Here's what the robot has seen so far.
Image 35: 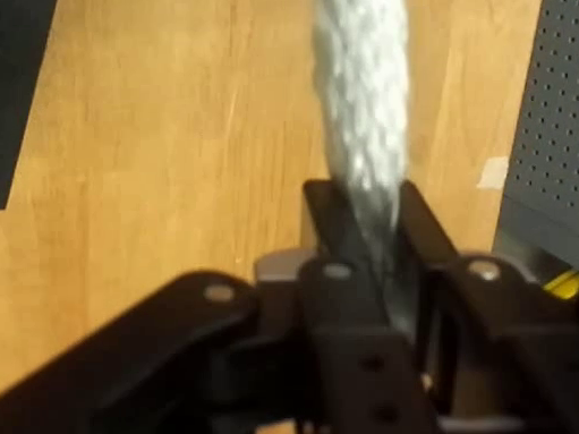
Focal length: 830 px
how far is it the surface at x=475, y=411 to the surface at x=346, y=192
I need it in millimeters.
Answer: ~52 mm
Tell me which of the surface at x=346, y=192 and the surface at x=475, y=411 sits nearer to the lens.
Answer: the surface at x=475, y=411
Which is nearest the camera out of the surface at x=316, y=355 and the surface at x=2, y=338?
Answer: the surface at x=316, y=355
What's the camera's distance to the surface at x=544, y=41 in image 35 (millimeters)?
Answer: ~1208 mm
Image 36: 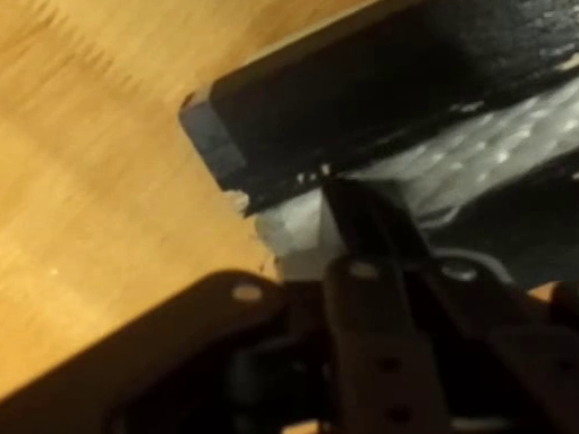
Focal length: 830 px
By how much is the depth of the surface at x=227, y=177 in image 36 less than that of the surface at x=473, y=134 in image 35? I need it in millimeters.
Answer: 384 mm
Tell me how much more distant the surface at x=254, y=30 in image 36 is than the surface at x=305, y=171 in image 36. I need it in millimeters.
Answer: ~43 mm
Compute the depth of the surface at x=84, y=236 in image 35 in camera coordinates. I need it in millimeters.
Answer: ~432 mm
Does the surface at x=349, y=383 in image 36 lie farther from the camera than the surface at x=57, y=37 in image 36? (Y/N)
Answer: N
